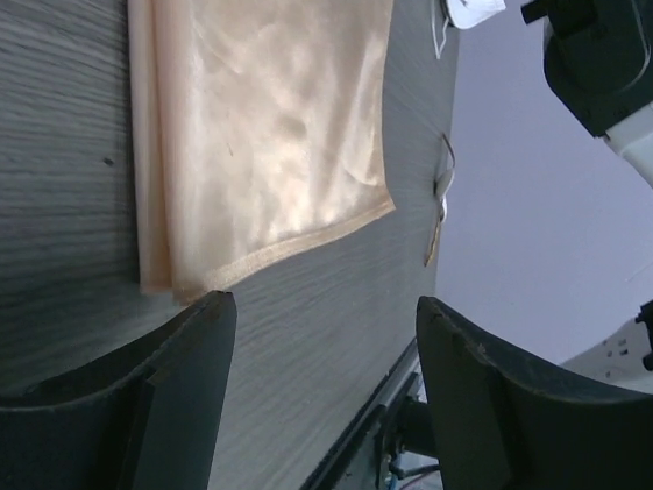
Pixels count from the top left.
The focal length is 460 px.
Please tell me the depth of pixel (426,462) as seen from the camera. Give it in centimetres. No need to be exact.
Its depth is about 55 centimetres.
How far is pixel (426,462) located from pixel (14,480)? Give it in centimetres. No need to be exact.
57 centimetres or so.
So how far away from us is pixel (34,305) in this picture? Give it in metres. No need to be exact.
That's 0.11 metres.
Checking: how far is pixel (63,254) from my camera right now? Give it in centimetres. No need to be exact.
Around 12 centimetres.
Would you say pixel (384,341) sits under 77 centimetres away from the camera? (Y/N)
Y
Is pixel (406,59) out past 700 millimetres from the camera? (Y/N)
N
